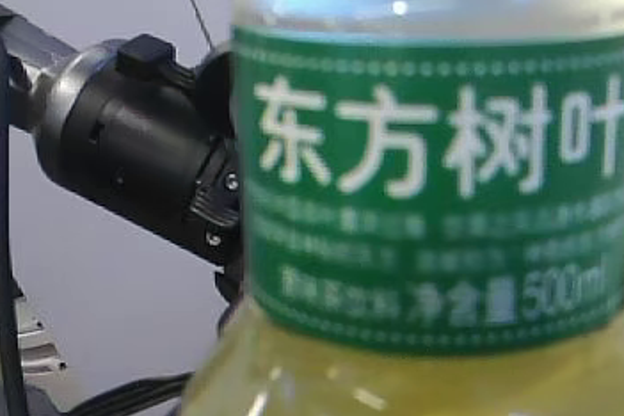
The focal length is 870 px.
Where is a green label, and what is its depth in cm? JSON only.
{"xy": [440, 194], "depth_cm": 7.1}
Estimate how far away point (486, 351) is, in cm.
7.5
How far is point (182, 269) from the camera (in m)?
1.19
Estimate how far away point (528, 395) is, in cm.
7.7
